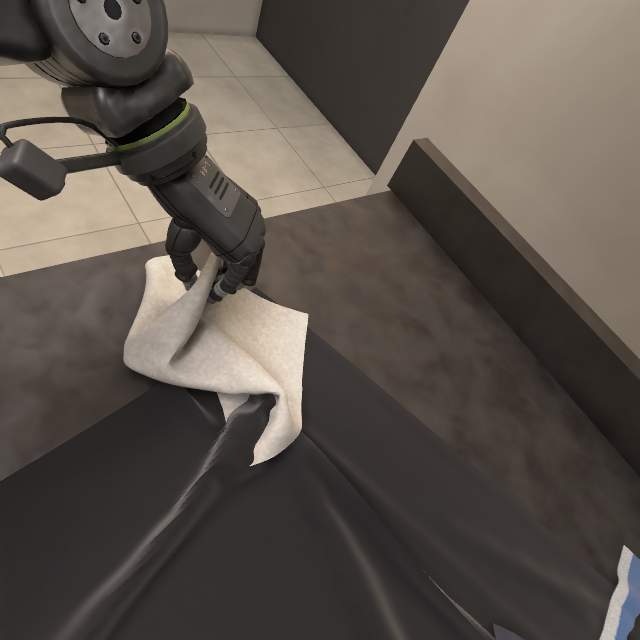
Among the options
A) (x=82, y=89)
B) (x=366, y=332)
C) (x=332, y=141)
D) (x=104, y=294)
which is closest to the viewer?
(x=82, y=89)

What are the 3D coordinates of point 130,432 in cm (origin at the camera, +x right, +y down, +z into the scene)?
(-14.9, 8.8, 33.2)

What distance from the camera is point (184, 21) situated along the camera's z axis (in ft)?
6.568

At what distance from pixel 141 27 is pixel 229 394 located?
0.266 metres

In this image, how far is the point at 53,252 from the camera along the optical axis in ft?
3.873

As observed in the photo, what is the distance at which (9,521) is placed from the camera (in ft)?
0.914

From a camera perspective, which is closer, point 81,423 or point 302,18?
point 81,423

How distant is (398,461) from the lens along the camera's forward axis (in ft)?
1.298

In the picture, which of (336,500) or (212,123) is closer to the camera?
(336,500)

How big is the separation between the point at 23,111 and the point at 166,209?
62.16 inches

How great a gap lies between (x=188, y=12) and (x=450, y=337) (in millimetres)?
2212

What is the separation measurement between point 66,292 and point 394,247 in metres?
0.383

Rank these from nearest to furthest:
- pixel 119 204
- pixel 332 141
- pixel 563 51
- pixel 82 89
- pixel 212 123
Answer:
pixel 82 89 → pixel 563 51 → pixel 119 204 → pixel 212 123 → pixel 332 141

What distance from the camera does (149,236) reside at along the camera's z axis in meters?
1.319

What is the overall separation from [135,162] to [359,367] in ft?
0.916

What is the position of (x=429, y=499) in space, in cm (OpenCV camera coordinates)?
(10.0, 16.3, 38.5)

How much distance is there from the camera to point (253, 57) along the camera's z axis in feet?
7.005

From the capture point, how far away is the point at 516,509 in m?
0.409

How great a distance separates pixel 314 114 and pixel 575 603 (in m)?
2.085

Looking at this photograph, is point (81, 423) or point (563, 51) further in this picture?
point (563, 51)

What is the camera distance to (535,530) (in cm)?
40.3

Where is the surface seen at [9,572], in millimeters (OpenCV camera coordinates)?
(-195, 158, 265)

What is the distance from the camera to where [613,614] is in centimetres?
37.9
